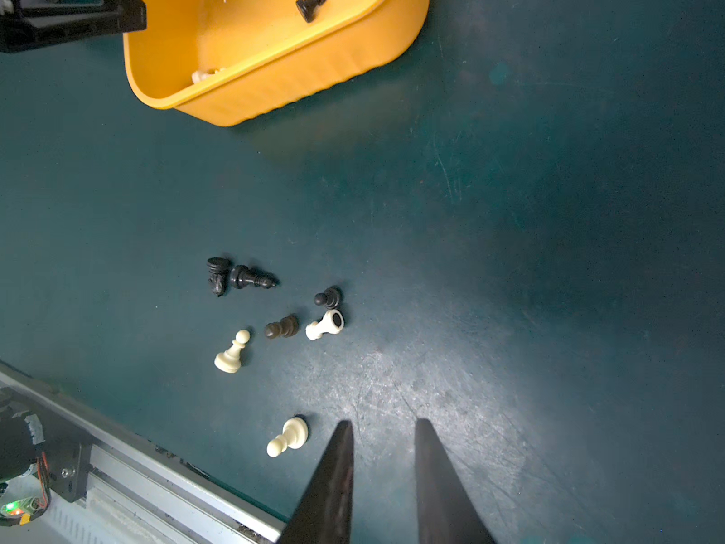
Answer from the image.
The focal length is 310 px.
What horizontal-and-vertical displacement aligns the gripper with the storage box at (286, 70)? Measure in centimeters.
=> 6.3 left, then 10.7 up
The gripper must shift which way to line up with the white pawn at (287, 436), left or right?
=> left
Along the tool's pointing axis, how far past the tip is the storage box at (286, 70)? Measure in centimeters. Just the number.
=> 18.1
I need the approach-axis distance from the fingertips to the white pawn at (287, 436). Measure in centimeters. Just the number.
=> 9.5
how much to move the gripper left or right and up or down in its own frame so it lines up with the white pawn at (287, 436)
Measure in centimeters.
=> 6.9 left, then 13.0 down
